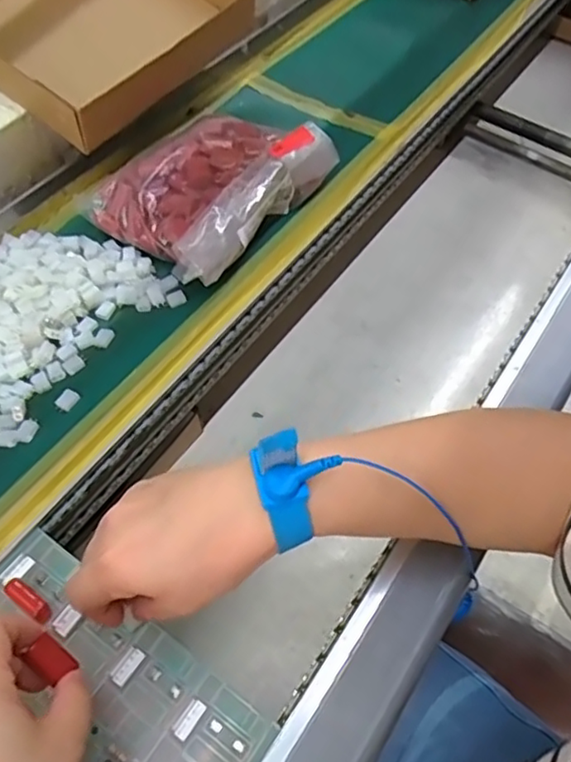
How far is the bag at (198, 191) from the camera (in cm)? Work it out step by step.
Opposite edges: (159, 257), (311, 122)
True size ≈ 16.9 cm
Size in pixels = sqrt((311 - 159)^2 + (257 - 122)^2) = 203 px
Focal length ≈ 600 px
Distance from the camera = focal length * true size / size in pixels = 600 * 16.9 / 203 = 50.0 cm
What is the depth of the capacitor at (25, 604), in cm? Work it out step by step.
Opposite edges: (8, 581), (49, 620)
True size ≈ 3.2 cm
Size in pixels = sqrt((49 - 8)^2 + (620 - 581)^2) = 57 px
Distance from the camera = focal length * true size / size in pixels = 600 * 3.2 / 57 = 33.7 cm
